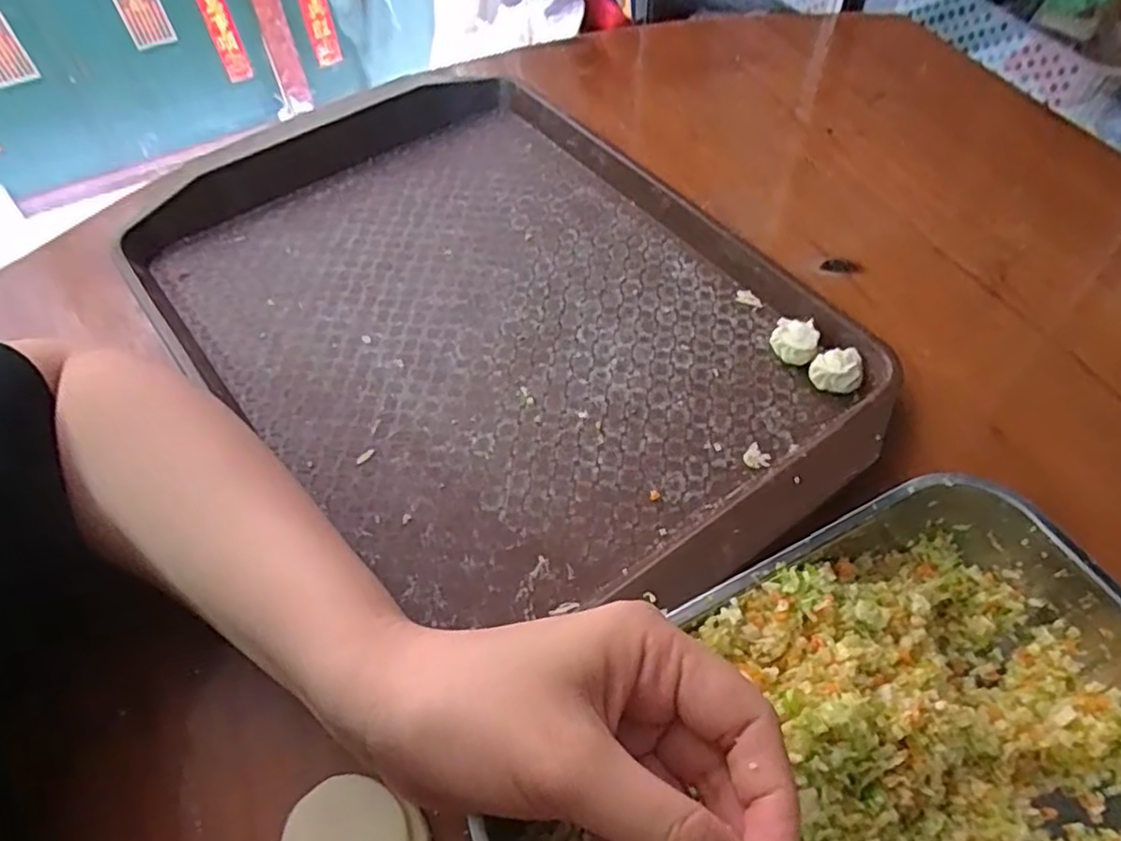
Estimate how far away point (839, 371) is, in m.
0.355
